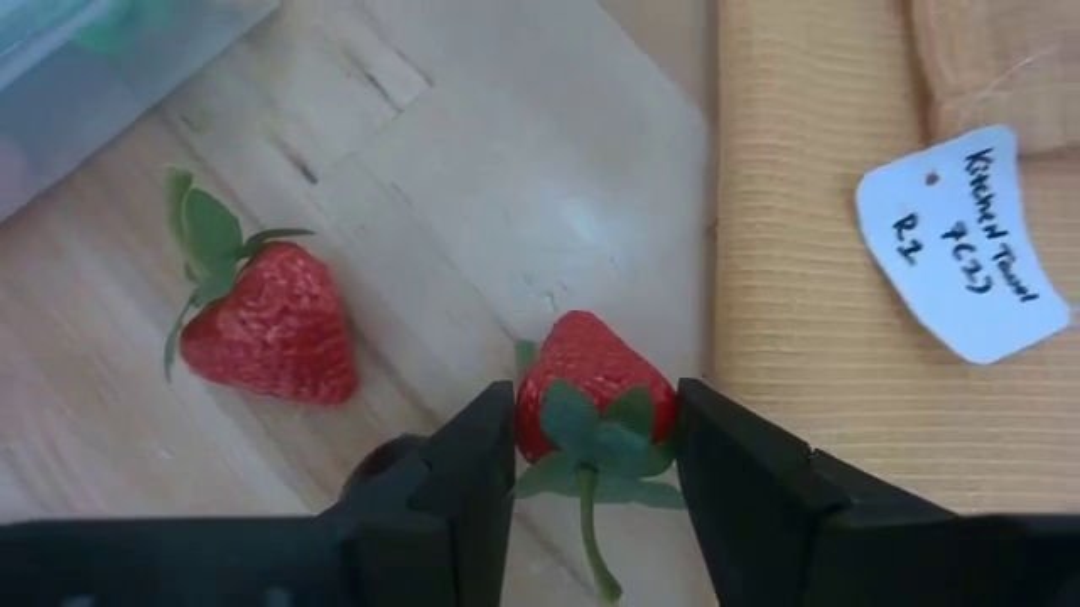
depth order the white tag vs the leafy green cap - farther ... The white tag.
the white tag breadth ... 0.034 meters.
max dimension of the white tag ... 0.048 meters.
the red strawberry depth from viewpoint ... 0.101 meters.
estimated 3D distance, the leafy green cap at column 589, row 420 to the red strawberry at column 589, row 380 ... 0.007 meters.
